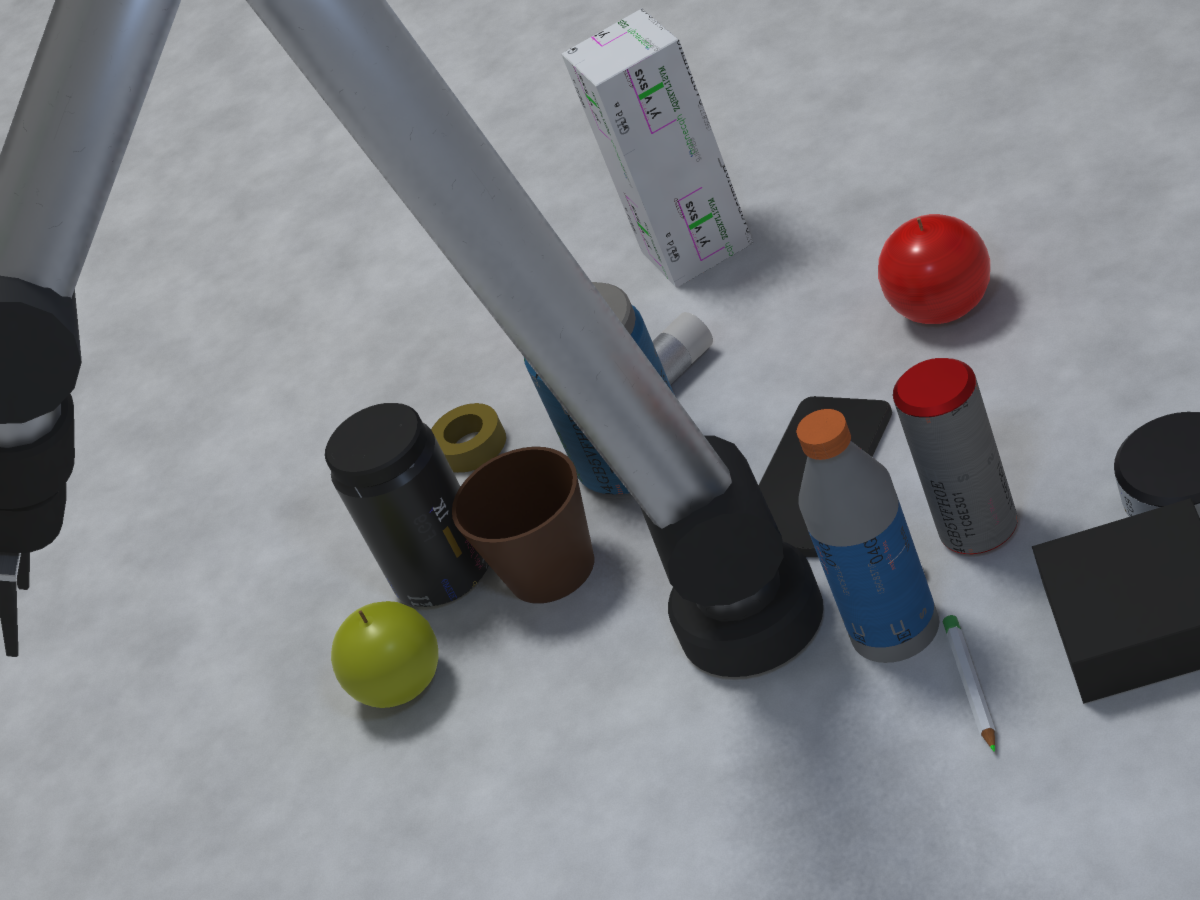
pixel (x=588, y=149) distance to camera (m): 2.04
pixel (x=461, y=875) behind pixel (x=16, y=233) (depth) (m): 0.31
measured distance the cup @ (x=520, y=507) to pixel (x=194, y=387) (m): 0.43
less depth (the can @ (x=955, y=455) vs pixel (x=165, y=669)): can @ (x=955, y=455)
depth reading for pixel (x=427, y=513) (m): 1.62
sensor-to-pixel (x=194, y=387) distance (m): 1.97
